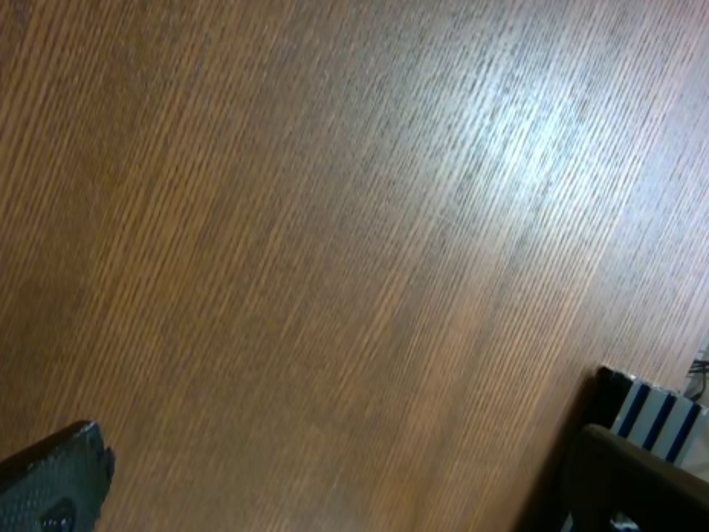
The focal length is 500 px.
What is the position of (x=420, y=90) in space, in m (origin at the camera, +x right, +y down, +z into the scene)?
(0.028, -0.074, 0.212)

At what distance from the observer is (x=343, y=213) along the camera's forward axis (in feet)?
0.70

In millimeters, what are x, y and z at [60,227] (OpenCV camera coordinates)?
(-111, -15, 182)

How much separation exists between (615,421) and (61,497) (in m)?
0.26

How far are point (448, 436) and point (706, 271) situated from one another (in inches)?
6.79

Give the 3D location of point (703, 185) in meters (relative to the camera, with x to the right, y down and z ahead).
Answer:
(0.185, -0.043, 0.268)

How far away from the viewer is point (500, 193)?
0.23m

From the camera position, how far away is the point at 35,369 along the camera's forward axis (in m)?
0.19

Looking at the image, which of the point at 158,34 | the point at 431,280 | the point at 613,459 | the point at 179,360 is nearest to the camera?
the point at 613,459

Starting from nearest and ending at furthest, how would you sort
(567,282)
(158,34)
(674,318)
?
1. (158,34)
2. (567,282)
3. (674,318)

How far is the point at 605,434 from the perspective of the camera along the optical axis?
0.09 meters

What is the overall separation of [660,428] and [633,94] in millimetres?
174

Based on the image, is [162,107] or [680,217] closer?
[162,107]

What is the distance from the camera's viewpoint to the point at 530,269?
0.25 m

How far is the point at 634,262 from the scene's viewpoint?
26.5 centimetres

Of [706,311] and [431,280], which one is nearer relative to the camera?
[431,280]

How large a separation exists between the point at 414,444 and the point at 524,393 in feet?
0.21

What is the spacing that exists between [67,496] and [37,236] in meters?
0.13

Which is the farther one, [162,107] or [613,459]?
[162,107]

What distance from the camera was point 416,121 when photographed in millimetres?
214

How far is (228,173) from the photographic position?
0.643ft

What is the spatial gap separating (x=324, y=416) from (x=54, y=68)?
0.18 metres

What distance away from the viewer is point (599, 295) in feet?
0.86
